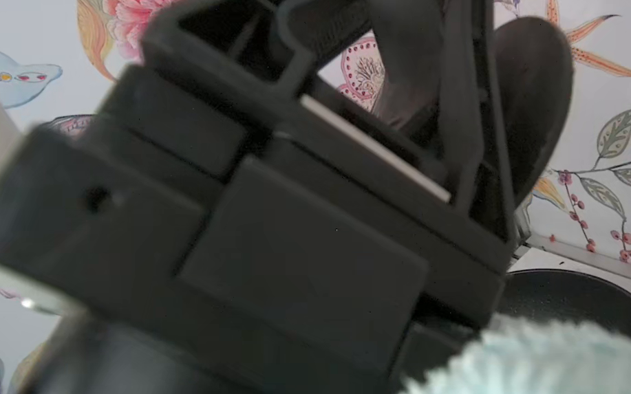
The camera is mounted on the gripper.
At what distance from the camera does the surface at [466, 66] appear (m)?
0.090 m
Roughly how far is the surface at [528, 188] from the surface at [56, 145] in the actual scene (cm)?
9.0 cm
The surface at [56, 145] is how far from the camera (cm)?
5.1 cm
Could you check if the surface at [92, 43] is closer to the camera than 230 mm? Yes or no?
no
